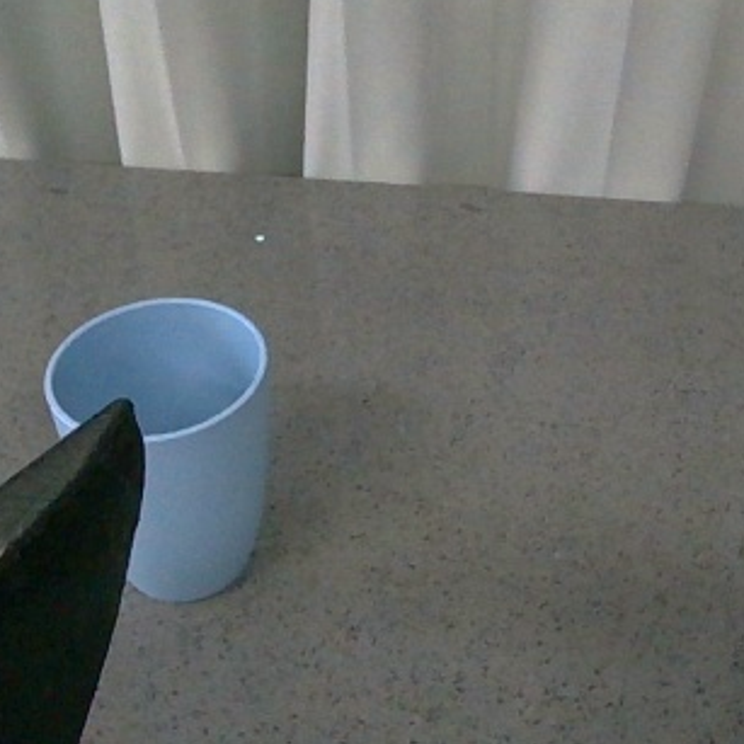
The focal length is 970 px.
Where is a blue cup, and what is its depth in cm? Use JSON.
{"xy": [187, 359], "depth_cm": 39.7}
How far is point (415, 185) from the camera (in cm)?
69.9
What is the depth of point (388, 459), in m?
0.463
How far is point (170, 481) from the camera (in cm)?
33.6
